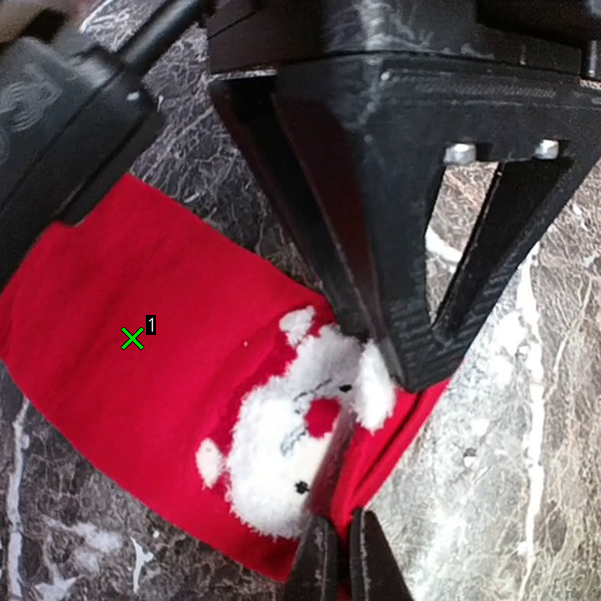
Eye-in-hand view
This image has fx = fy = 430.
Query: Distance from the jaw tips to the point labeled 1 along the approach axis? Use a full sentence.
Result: The approach-axis offset between the TCP and the point labeled 1 is 4.0 cm.
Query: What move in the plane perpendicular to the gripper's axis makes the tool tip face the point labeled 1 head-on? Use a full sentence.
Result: Aligning the claw with the point labeled 1 in the gripper frame takes 6.1 cm to the left and 2.7 cm up.
